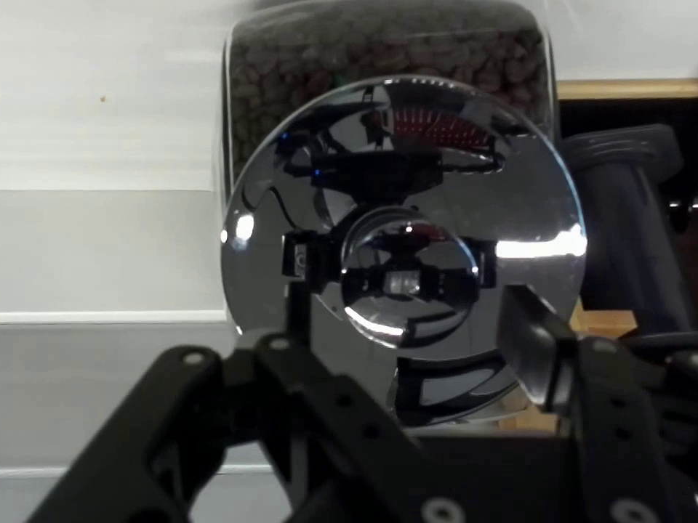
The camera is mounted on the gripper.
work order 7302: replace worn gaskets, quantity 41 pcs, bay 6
(1) Out of the shiny central knob located at 411,291 and the point at 38,499, which one is the farther away? Use a full sentence.
Solution: Between the shiny central knob located at 411,291 and the point at 38,499, the object deeper in the scene is the point at 38,499.
(2) Which is farther from the spot the photo was taken from, the point at 35,402 or the point at 482,33? Use a full sentence.
Solution: When the point at 35,402 and the point at 482,33 are compared by camera distance, the farther is the point at 35,402.
(3) Okay, the point at 68,187 versus the point at 277,241: which one's closer to the camera? Use a full sentence.
Solution: Looking at the point at 68,187 and the point at 277,241, the camera sits closer to the point at 277,241.
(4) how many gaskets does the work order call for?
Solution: it calls for 41 pcs.
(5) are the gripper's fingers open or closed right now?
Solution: open, spread apart
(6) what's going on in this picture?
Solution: a black two-fingered gripper is reaching down around a shiny round metal piece with a knob in the middle, next to a clear container of small brown bean-like bits.
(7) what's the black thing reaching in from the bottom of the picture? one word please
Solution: gripper
(8) Is it the point at 382,265 or the point at 212,121 that's farther from the camera? Use a full sentence.
Solution: Of the point at 382,265 and the point at 212,121, the more remote from the camera is the point at 212,121.
